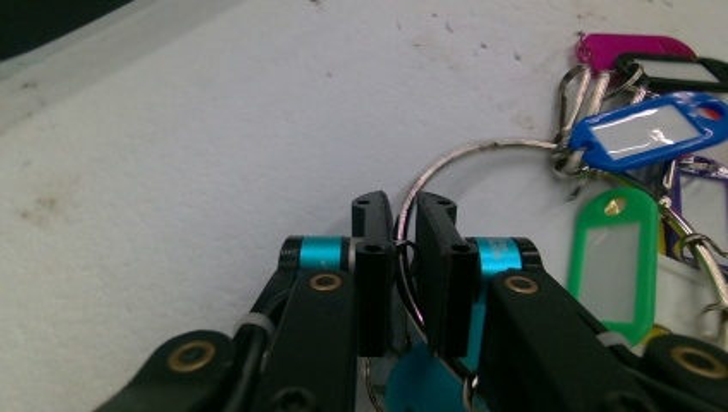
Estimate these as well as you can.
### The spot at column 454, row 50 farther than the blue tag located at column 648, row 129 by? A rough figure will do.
About 4 cm

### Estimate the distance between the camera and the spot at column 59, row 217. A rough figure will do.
About 12 cm

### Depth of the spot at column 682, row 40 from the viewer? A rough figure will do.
About 15 cm

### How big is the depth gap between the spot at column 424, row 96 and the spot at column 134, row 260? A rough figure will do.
About 3 cm

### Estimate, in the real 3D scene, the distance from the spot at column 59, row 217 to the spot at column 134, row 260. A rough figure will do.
About 3 cm

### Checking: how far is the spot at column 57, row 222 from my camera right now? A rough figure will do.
About 12 cm

